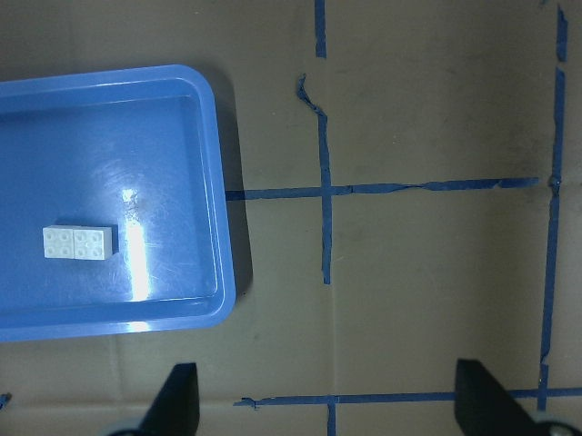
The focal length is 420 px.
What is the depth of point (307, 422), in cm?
48.7
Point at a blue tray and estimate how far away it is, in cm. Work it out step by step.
Pixel: (115, 149)
Edges: (100, 73), (118, 332)
Size in pixels = sqrt((118 - 100)^2 + (332 - 73)^2) = 260 px
Actual size: about 26.5 cm
Distance = focal length * actual size / size in pixels = 420 * 26.5 / 260 = 42.8 cm
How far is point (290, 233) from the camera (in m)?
0.45
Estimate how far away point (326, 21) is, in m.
0.42
